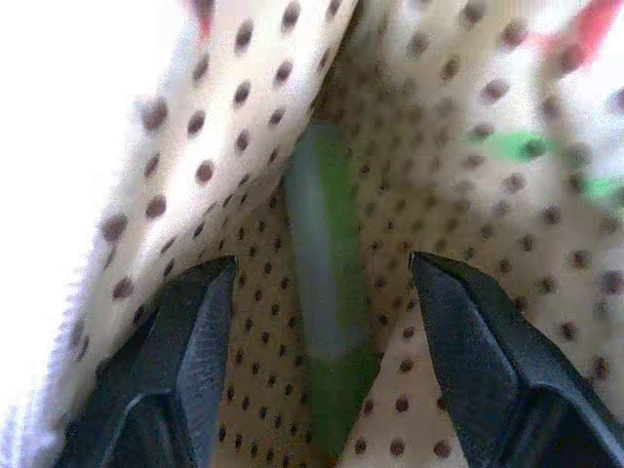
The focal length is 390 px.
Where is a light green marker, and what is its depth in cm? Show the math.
Position in the image: (322, 195)
Edge pixels: (298, 295), (365, 287)
Apparent size = √((365 − 298)² + (295 − 287)²) = 67 px
True size ≈ 2.3 cm
Depth = focal length × true size ÷ apparent size = 390 × 2.3 ÷ 67 = 13.4 cm
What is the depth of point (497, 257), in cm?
10.1
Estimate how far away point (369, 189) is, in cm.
14.1
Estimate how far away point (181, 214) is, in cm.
7.5
